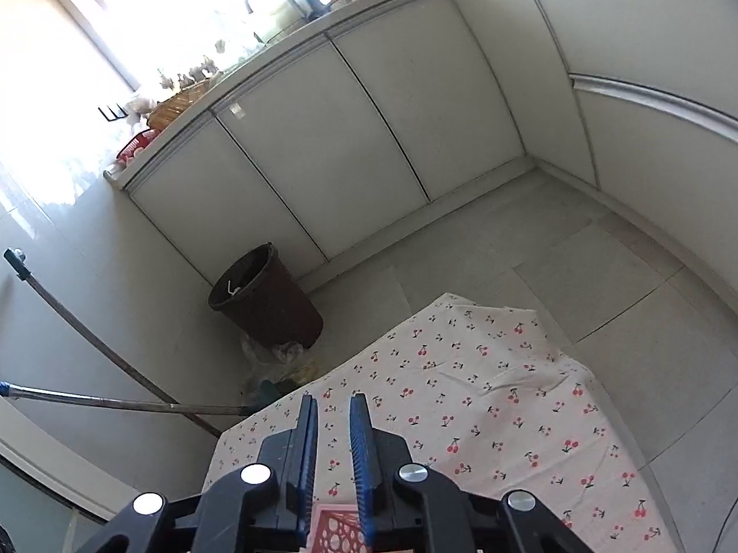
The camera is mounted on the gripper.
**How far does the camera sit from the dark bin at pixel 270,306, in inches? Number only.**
37.9

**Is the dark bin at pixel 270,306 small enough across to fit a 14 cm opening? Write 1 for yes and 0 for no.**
0

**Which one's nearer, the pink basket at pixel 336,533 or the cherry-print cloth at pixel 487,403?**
pink basket

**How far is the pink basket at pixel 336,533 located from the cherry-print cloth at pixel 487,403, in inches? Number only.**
8.3

